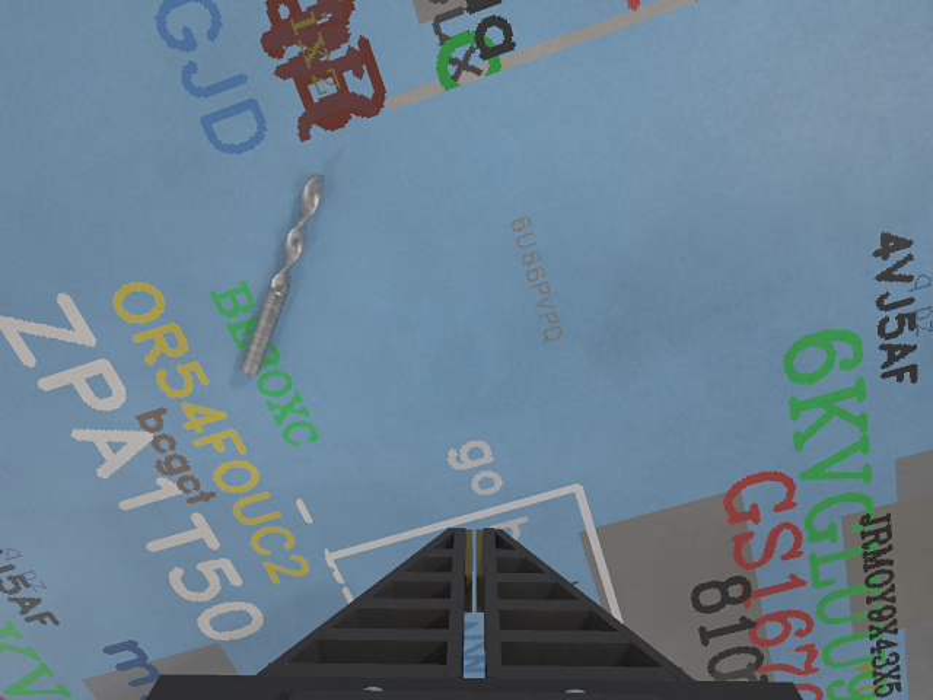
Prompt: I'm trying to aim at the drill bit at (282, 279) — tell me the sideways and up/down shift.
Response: left by 5.2 cm; up by 6.3 cm

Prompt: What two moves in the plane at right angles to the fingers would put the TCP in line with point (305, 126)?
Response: left by 4.3 cm; up by 10.1 cm

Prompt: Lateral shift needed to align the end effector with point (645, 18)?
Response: right by 4.0 cm

